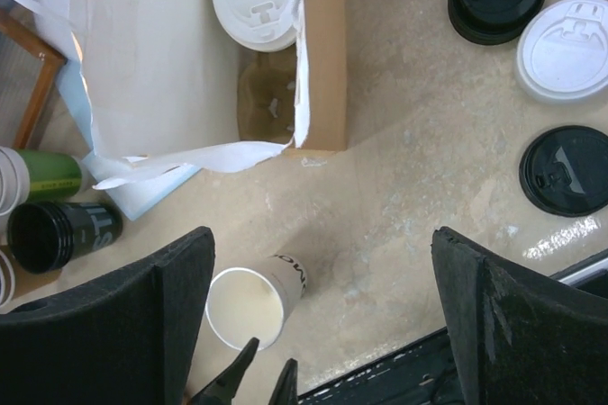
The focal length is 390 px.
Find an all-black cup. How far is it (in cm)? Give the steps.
Pixel: (50, 236)
Opposite edges: (64, 202), (64, 265)
Size in pixels = 265 - 202 = 63 px
Physical size ~ 7.7 cm
Distance from the camera = focal length * physical size / size in pixels = 390 * 7.7 / 63 = 47.7 cm
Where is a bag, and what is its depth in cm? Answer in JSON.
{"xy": [324, 73], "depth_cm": 34.2}
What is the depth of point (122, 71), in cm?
24.0
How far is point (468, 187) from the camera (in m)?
0.423
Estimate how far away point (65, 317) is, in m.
0.067
